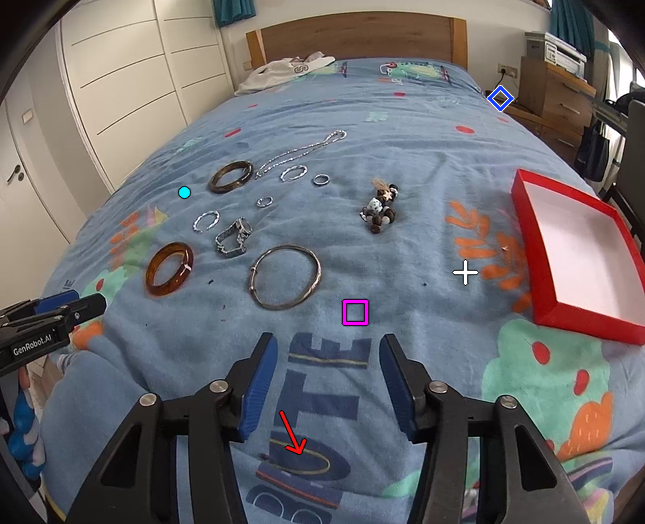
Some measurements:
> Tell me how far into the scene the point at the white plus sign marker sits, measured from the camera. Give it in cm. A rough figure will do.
Approx. 19 cm.
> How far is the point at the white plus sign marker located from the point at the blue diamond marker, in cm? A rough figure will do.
Approx. 190 cm.
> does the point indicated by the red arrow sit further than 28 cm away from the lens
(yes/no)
No.
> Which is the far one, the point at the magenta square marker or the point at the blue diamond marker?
The point at the blue diamond marker.
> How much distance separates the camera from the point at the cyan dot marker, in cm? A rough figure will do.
Approx. 36 cm.
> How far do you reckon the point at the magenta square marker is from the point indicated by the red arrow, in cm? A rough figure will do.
Approx. 11 cm.
